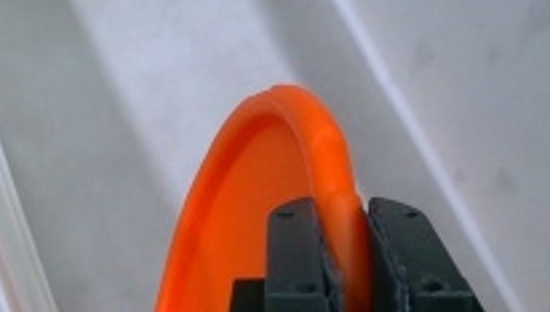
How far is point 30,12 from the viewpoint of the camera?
0.406 meters

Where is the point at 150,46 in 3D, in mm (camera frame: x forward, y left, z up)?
(411, 85, 75)

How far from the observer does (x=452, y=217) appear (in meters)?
0.398

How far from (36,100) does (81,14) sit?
7.2cm

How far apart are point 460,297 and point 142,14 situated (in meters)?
0.382

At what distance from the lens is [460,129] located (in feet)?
1.257

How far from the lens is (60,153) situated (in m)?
0.369

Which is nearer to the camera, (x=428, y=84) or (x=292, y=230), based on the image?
(x=292, y=230)

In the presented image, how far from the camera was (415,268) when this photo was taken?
0.082 meters

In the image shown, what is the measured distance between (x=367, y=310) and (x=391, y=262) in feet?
0.037

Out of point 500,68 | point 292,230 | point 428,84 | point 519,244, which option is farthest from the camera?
point 428,84

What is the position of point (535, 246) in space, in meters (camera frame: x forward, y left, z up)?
(0.350, -0.162, -0.056)

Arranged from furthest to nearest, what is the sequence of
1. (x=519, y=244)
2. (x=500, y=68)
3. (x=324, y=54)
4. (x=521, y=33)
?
(x=324, y=54)
(x=519, y=244)
(x=500, y=68)
(x=521, y=33)

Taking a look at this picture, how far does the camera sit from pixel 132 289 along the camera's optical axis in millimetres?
343

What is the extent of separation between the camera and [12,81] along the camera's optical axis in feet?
1.258

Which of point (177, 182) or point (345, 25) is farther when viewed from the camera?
point (345, 25)

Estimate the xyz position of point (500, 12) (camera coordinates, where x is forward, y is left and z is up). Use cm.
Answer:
(32.3, -12.5, 7.9)

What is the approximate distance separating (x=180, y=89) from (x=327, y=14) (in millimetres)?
129

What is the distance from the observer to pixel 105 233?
35.3cm

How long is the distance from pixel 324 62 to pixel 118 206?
180 millimetres

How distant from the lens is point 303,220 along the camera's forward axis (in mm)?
107

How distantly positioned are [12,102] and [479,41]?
11.47 inches

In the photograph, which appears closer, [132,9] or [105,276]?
[105,276]
